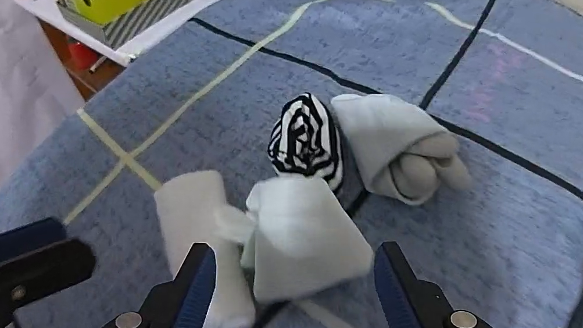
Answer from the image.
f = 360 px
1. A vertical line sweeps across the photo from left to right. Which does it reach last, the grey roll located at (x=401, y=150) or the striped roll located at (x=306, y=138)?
the grey roll
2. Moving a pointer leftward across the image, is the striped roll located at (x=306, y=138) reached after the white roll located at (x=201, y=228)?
no
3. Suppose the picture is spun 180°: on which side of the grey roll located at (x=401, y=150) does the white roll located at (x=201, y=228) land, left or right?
right
